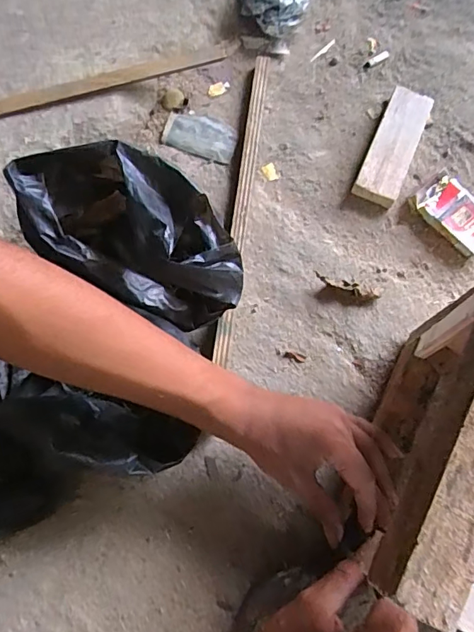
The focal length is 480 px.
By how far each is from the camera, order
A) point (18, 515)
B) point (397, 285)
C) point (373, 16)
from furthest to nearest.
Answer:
1. point (373, 16)
2. point (397, 285)
3. point (18, 515)

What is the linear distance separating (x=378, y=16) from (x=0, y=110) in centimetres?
49.8

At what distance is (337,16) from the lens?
641mm

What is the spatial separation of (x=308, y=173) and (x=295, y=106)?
0.100 meters

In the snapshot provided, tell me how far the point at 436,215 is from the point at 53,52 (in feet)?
1.591

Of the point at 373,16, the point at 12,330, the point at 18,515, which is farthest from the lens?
the point at 373,16

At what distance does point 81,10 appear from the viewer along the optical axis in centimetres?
58.4

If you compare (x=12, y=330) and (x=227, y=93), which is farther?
(x=227, y=93)

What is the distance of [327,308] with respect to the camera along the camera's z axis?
1.661 ft

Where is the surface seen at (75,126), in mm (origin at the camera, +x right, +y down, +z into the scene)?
(-183, -215, 541)

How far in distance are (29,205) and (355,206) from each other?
347mm

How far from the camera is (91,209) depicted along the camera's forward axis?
18.72 inches

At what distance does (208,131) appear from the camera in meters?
0.571

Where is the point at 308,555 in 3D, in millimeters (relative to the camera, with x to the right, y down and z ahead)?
(64, 214, 425)

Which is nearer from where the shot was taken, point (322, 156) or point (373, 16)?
point (322, 156)

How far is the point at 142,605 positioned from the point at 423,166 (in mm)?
549

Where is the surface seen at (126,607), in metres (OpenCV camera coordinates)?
(-0.098, 0.257, 0.421)

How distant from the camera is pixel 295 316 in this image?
0.505 m

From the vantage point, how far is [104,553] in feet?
1.418

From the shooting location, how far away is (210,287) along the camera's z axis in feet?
1.421

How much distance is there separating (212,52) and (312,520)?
1.703 feet

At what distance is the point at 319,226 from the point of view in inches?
21.36

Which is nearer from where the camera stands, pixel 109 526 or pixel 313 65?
pixel 109 526
